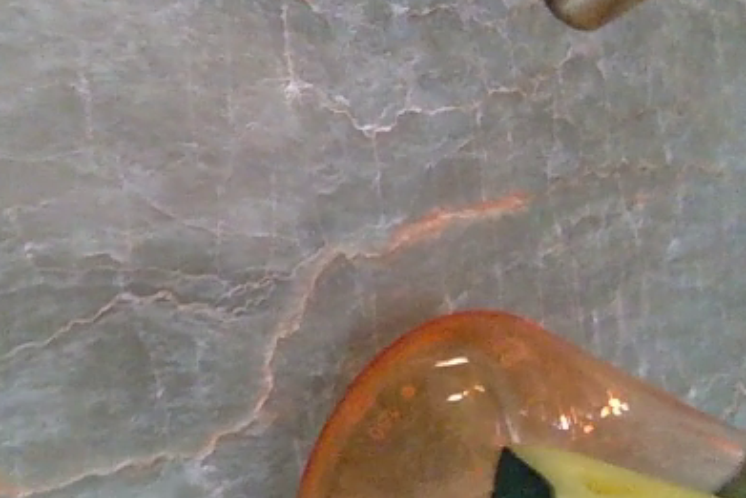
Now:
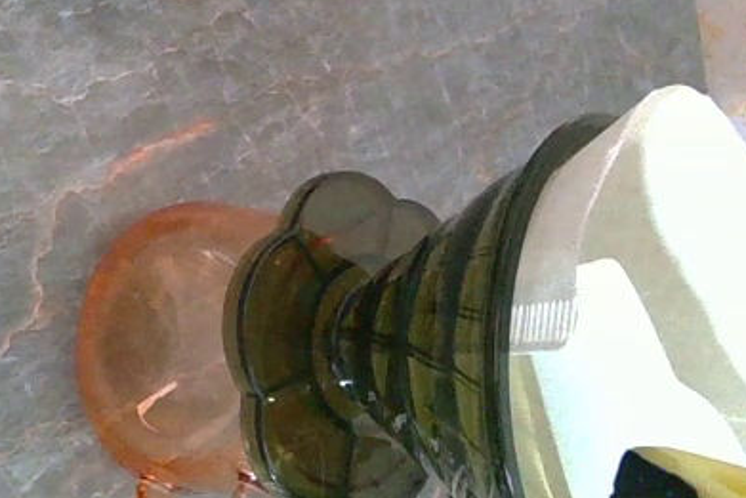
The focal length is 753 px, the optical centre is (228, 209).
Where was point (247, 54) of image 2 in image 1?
[586, 117]
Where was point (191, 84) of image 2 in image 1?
[515, 142]
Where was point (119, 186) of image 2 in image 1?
[399, 259]
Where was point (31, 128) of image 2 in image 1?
[317, 157]
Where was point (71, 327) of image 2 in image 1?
[293, 439]
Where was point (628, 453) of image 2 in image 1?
on the gripper
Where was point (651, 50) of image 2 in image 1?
out of view
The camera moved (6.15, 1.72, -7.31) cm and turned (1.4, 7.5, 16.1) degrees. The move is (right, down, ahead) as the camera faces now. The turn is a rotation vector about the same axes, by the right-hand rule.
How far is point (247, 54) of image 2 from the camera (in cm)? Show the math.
Match in image 1: (586, 117)
Lens distortion: small
Without the rotation = (586, 117) rotated by (-1.4, -7.5, -16.1) degrees = (437, 62)
Shift in x = 437 - 247 = 190 px
Pixels from centre = 437 - 228 = 209 px
Depth = (focal length * move right - pixels from centre * move ahead) / shift = (753 * 6.15 - 209 * (-7.31)) / 190 = (4630.95 - (-1527.79)) / 190 = 6158.74 / 190 = 32.4 cm
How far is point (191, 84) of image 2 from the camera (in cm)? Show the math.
Match in image 1: (515, 142)
Lens distortion: small
Without the rotation = (515, 142) rotated by (-1.4, -7.5, -16.1) degrees = (382, 102)
Shift in x = 382 - 191 = 191 px
Pixels from centre = 382 - 228 = 154 px
Depth = (focal length * move right - pixels from centre * move ahead) / shift = (753 * 6.15 - 154 * (-7.31)) / 191 = (4630.95 - (-1125.74)) / 191 = 5756.69 / 191 = 30.1 cm
